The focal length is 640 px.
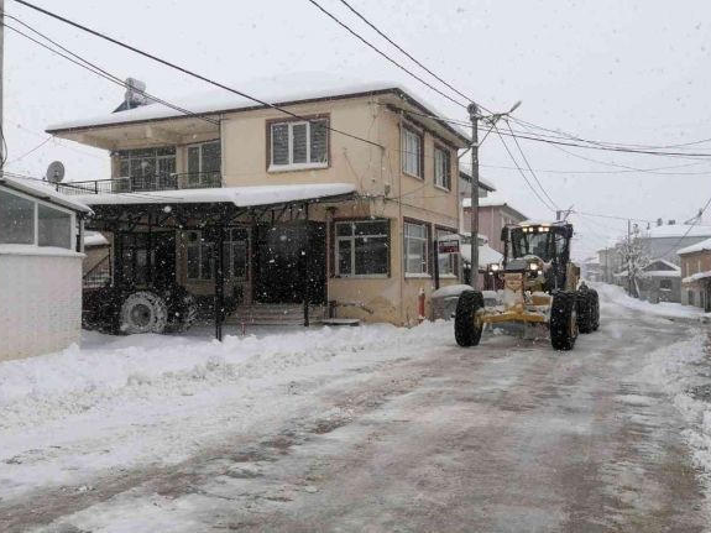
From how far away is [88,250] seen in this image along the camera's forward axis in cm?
2454

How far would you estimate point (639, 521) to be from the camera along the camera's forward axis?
4.01 meters

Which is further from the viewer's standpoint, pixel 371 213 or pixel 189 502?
pixel 371 213

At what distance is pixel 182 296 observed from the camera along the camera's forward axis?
17.8 meters

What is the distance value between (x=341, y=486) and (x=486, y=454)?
1.50 meters

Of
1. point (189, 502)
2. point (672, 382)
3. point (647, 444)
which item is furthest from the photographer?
point (672, 382)

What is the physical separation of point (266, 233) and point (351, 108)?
4.92 meters

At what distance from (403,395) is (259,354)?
4.03 m

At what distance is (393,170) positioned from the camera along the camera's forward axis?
19.3 m

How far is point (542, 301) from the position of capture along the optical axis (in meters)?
13.6

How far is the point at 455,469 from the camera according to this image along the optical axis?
16.8ft

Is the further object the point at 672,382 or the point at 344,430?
the point at 672,382

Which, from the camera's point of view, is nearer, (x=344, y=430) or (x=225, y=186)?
(x=344, y=430)

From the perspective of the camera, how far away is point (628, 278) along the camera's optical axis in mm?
64054

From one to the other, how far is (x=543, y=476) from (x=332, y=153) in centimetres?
1504

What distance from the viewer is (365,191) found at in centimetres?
1860

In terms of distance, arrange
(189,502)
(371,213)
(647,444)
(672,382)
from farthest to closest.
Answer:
1. (371,213)
2. (672,382)
3. (647,444)
4. (189,502)

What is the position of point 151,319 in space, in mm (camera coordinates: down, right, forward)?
(1371, -5259, 16770)

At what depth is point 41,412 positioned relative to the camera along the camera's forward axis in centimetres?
721

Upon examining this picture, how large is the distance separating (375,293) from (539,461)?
46.0 ft

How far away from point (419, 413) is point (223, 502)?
10.5 feet

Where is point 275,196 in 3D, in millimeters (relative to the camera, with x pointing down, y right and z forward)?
(-1679, -1905, 15303)

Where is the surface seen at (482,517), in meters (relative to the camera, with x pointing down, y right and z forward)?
(1.61, 0.82, 4.07)
